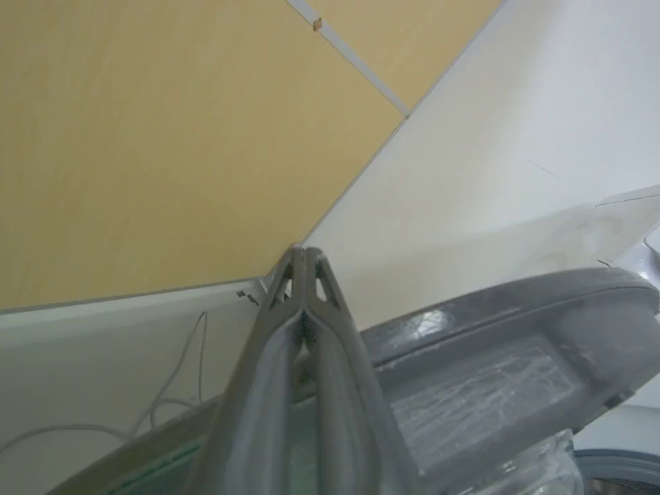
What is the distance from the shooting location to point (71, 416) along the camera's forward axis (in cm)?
58.0

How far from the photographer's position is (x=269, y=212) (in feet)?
2.97

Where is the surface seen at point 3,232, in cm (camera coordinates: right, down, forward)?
(-49.7, -2.2, 46.4)

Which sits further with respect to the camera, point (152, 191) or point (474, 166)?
point (474, 166)

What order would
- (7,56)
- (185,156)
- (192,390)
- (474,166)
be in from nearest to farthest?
(7,56), (185,156), (192,390), (474,166)

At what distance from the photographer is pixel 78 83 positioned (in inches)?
15.45

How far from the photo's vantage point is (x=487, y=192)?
0.93 meters

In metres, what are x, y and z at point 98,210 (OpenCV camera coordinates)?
(-0.404, -0.064, 0.555)

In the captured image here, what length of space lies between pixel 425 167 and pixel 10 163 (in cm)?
93.7

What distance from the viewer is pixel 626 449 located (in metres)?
0.38

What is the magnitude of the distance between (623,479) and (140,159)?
783 millimetres

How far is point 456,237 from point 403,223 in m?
0.16

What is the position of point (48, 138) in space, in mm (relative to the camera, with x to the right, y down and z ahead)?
(-381, -147, 416)

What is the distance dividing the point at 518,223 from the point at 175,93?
0.85 m

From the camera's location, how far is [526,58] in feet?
2.88

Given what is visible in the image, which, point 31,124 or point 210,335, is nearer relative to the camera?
point 31,124

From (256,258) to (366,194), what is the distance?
1.348 ft

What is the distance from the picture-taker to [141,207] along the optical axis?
0.61m

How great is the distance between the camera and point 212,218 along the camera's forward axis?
0.77 metres

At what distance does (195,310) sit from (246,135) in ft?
1.89

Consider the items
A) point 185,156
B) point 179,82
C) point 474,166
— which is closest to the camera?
point 179,82

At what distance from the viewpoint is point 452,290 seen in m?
0.98

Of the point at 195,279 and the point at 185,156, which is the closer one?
the point at 185,156
